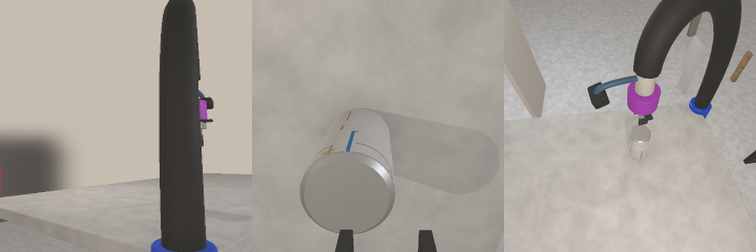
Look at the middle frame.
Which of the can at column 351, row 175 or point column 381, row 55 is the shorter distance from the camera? The can at column 351, row 175.
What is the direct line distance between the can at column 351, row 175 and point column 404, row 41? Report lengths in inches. 6.1 in.
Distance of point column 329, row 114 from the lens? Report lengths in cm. 28.9 cm.
